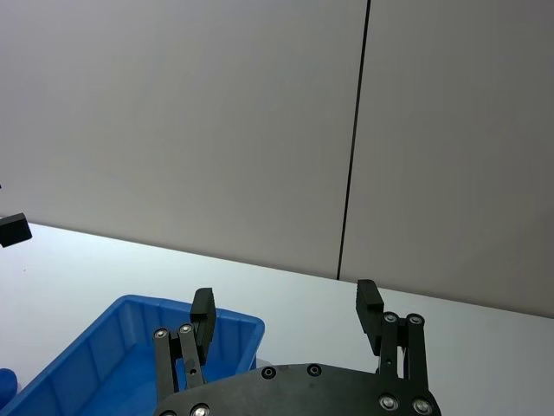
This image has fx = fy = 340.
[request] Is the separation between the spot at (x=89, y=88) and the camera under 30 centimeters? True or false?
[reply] false
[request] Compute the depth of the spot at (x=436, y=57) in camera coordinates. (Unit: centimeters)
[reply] about 42.2 centimeters
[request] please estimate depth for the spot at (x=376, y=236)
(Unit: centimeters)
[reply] about 53.0 centimeters
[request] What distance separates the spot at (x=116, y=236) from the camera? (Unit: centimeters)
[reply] about 68.7 centimeters
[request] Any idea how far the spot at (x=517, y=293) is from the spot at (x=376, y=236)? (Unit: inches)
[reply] about 8.5 inches
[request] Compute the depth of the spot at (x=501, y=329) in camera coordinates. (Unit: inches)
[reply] about 18.4 inches
